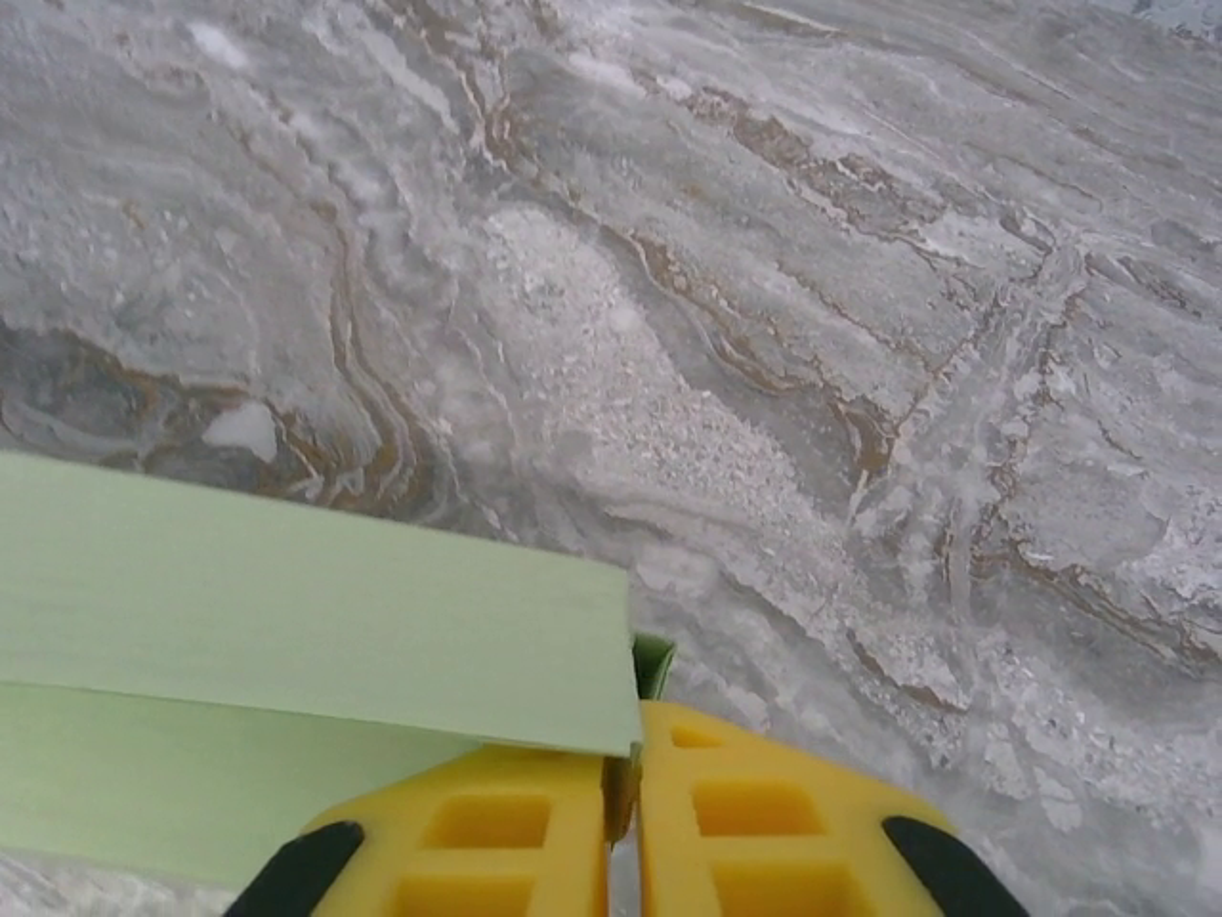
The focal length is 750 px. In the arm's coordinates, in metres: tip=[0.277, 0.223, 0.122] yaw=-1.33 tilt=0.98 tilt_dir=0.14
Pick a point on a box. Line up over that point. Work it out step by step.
Box: pixel (287, 593)
Where the gripper would land: (622, 741)
Offset right in the picture ≈ -0.041 m
Offset up in the picture ≈ 0.015 m
Picture right, in the arm's axes = (cos(yaw), sin(yaw)) = (cos(-1.33), sin(-1.33)) = (0.238, -0.971)
Picture up, in the arm's axes = (-sin(yaw), cos(yaw)) = (0.971, 0.238)
Move = offset right * picture right + offset up * picture up = -0.041 * (0.238, -0.971) + 0.015 * (0.971, 0.238) = (0.005, 0.043) m
Target = tip + move = (0.277, 0.223) + (0.005, 0.043) = (0.282, 0.266) m
Length of the move = sqrt(0.005^2 + 0.043^2) = 0.043 m
Lined up before the move (within 0.02 m)? 0.043 >= 0.02, so no
